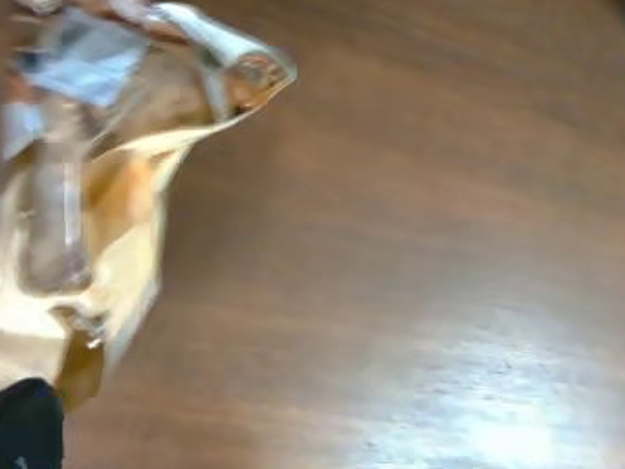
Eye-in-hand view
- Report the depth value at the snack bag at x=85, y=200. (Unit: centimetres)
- 28 centimeters.
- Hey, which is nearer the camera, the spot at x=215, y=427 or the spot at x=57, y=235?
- The spot at x=57, y=235.
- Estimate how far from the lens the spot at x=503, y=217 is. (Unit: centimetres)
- 38 centimeters.
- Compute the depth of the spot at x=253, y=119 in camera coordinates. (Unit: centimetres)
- 33 centimeters.
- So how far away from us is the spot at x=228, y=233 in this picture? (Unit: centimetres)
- 35 centimeters.
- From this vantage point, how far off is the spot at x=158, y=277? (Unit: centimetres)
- 35 centimeters.
